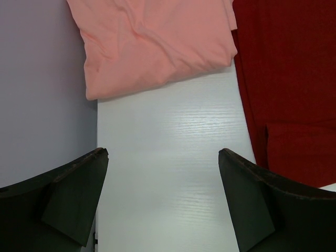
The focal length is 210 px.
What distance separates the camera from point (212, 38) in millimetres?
278

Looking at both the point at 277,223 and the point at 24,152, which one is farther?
the point at 24,152

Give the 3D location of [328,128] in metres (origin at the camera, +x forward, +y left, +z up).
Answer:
(0.259, -0.202, 0.000)

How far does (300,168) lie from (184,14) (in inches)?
10.31

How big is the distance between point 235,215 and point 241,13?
29.8 centimetres

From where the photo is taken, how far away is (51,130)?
0.293m

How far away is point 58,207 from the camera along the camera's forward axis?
3.38 inches

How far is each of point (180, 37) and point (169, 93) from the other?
3.30 inches

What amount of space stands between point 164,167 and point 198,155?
5.6 cm

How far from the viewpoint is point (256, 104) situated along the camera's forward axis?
29.0cm

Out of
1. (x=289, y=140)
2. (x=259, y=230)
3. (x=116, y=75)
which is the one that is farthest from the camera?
(x=116, y=75)

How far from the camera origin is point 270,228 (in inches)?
2.86

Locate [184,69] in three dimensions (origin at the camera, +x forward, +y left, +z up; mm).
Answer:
(289, -21, 84)

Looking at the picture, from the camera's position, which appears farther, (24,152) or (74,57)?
(74,57)

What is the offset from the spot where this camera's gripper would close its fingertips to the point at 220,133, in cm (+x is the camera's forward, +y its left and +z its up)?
(15.2, -8.1, 0.9)

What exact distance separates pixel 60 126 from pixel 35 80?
0.073 m

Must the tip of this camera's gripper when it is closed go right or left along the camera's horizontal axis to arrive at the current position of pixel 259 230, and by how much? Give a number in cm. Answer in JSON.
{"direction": "right", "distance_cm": 4.2}

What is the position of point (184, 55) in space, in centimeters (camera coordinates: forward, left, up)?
(28.2, -2.1, 10.1)

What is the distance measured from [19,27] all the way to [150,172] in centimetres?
25.8

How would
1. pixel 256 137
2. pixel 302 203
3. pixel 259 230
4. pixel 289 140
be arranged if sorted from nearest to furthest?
pixel 302 203 → pixel 259 230 → pixel 289 140 → pixel 256 137

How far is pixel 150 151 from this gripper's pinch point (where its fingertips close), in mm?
179

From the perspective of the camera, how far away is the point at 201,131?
0.309 meters

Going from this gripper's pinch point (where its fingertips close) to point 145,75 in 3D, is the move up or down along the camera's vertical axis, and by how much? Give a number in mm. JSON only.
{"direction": "up", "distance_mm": 94}

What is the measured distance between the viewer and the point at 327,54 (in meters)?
0.274

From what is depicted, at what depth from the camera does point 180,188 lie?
0.310 meters

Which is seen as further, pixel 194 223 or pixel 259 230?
pixel 194 223

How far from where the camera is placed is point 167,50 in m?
0.288
